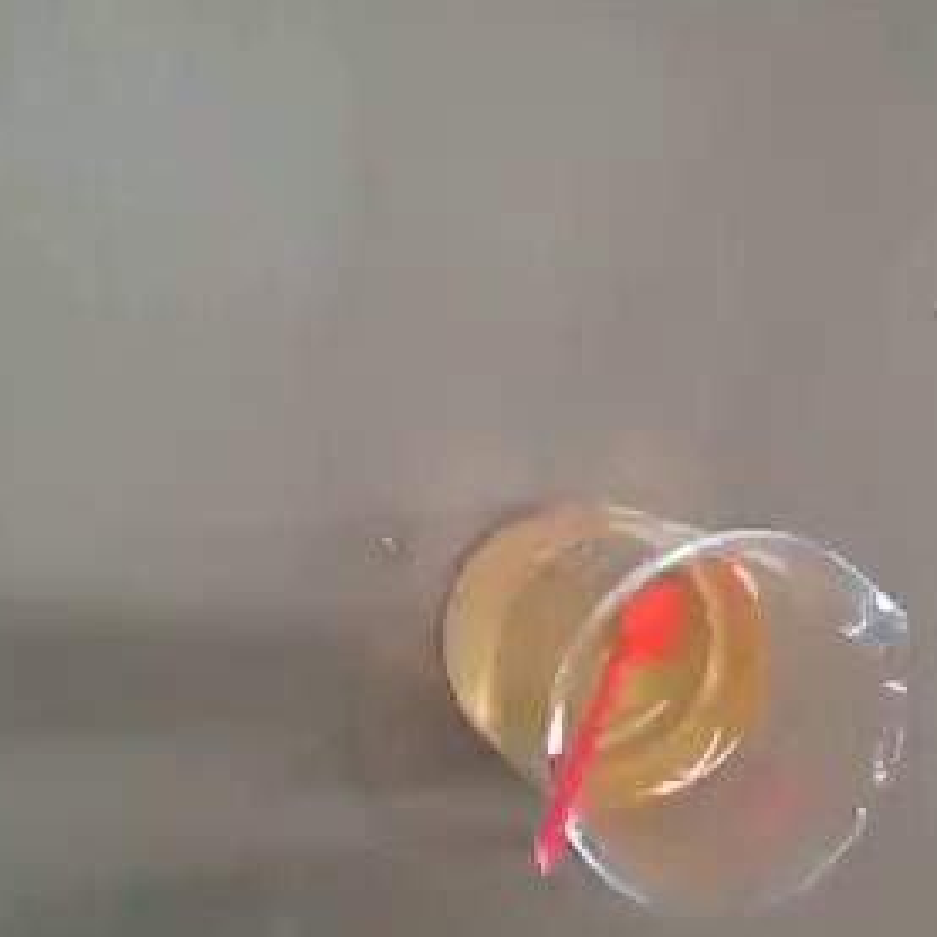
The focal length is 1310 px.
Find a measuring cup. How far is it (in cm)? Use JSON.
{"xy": [749, 752], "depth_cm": 30.7}
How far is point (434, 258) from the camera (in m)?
0.309
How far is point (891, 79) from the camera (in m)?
0.343
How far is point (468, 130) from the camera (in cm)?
30.7
